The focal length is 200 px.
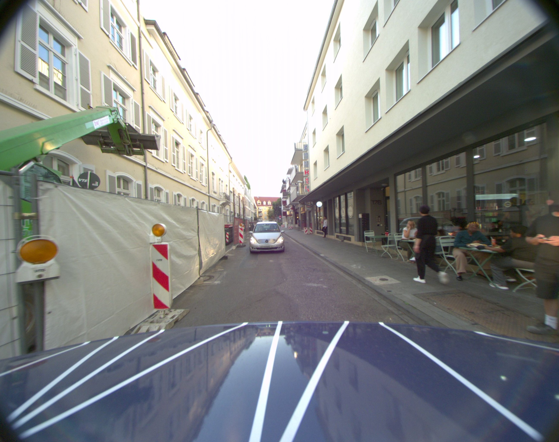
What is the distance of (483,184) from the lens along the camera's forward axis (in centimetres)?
825

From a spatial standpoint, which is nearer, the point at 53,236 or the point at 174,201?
the point at 53,236

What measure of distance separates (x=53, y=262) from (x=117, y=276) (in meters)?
0.82

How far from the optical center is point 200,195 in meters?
19.7

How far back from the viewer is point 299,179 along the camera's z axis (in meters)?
26.1

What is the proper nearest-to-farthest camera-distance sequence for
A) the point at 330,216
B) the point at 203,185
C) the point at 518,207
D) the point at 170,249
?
the point at 170,249, the point at 518,207, the point at 330,216, the point at 203,185

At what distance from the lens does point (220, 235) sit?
7593 millimetres

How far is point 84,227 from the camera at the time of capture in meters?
2.09

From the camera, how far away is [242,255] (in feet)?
33.6

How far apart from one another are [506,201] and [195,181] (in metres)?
20.0

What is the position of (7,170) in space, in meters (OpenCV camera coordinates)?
(-3.91, -0.75, 2.81)

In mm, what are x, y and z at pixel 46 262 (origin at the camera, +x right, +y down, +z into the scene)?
(-2046, 342, 1719)

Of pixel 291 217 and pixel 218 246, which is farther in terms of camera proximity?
pixel 291 217

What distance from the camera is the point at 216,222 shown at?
7121 millimetres

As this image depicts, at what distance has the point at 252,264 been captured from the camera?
7.79 meters

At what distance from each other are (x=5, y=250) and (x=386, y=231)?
31.5 ft

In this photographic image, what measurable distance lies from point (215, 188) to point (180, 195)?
1061 cm

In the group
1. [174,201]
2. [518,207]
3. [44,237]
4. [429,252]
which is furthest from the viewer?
[174,201]

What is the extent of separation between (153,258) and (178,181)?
13.5 m

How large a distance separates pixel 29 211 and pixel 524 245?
5.17 metres

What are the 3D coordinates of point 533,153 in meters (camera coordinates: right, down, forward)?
(15.80, -4.36, 12.25)

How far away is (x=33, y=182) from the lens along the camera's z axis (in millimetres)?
3621
